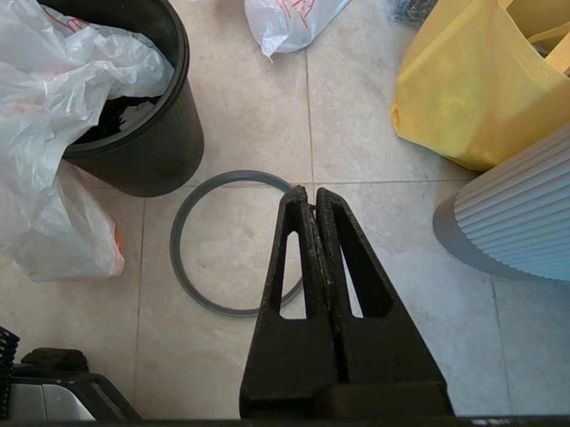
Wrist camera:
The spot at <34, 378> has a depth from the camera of 14.9 inches.
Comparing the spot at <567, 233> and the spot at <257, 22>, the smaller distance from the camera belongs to the spot at <567, 233>.
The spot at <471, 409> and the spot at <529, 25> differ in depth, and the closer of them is the spot at <529, 25>.
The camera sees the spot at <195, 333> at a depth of 25.0 inches.
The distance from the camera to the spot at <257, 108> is 28.5 inches.
